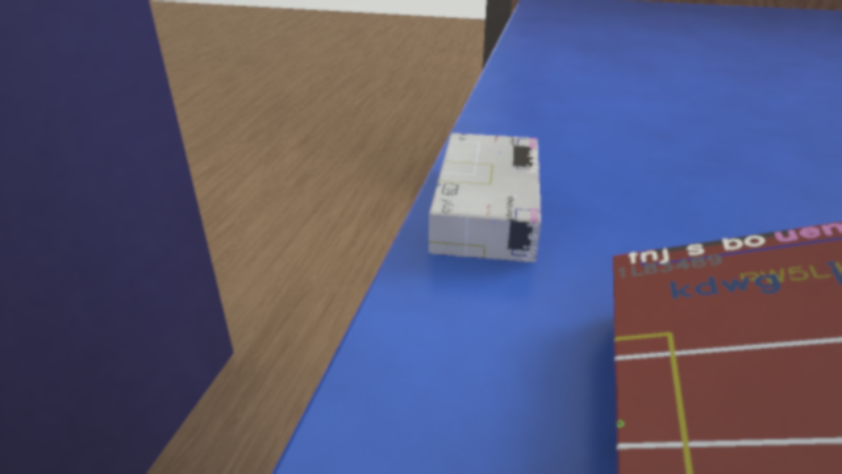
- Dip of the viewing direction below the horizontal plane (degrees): 33°
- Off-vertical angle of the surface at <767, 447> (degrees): 69°
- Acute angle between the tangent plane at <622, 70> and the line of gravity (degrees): 90°
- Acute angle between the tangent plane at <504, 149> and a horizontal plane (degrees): 0°
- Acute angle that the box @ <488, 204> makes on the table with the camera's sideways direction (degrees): 81°
